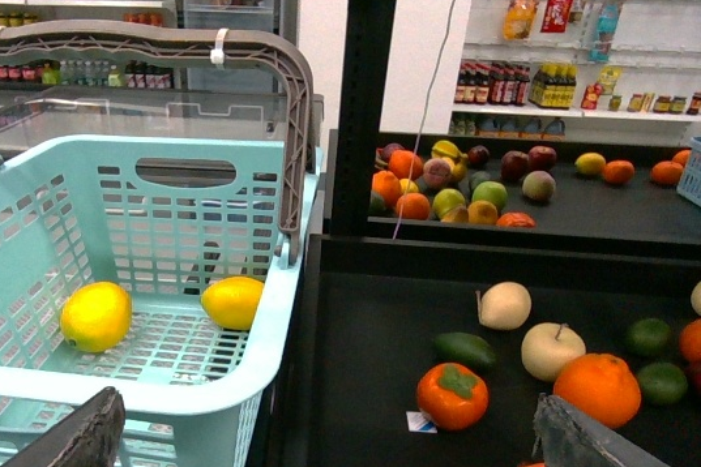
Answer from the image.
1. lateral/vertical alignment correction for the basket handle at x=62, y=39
left by 14.1 cm / up by 4.9 cm
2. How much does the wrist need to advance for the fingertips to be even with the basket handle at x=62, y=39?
27.1 cm
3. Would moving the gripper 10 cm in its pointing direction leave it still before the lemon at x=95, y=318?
yes
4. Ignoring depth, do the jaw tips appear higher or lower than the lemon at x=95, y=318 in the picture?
lower
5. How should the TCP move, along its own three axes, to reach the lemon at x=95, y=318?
left by 18.5 cm / down by 19.3 cm / forward by 33.9 cm
